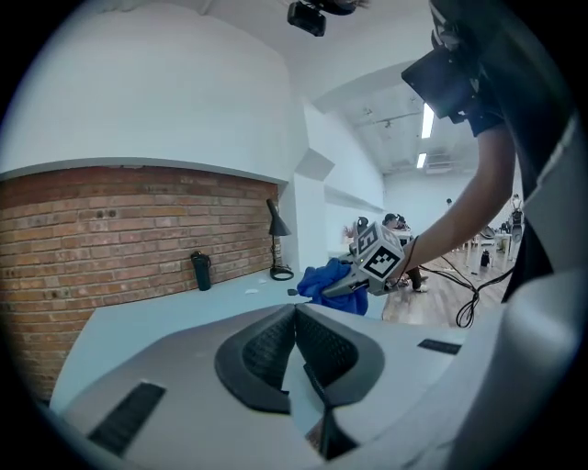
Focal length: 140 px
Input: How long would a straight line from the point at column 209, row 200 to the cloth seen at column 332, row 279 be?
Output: Roughly 783 mm
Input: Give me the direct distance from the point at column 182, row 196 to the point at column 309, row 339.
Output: Roughly 854 mm
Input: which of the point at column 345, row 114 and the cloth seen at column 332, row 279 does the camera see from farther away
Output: The point at column 345, row 114
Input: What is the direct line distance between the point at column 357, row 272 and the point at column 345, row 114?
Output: Roughly 2999 mm
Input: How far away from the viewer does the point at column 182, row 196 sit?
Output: Roughly 623 mm
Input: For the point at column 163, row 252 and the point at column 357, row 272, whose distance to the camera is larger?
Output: The point at column 163, row 252
